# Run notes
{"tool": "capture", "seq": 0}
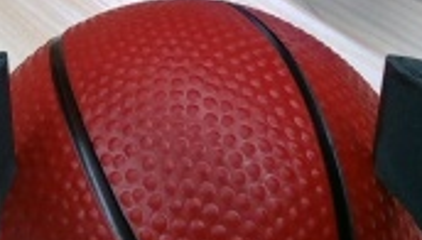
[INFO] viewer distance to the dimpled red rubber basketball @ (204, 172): 8.9 centimetres
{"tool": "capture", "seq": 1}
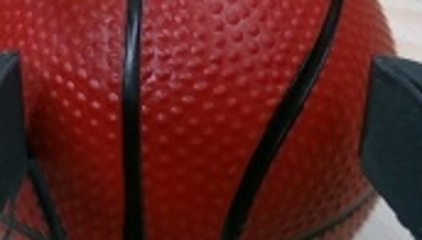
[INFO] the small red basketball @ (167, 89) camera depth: 9.1 centimetres
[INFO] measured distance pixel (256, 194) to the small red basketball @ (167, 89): 2.5 centimetres
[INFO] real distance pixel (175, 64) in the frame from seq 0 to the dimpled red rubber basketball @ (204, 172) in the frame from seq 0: 2.1 centimetres
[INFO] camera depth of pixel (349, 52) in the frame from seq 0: 26.9 centimetres
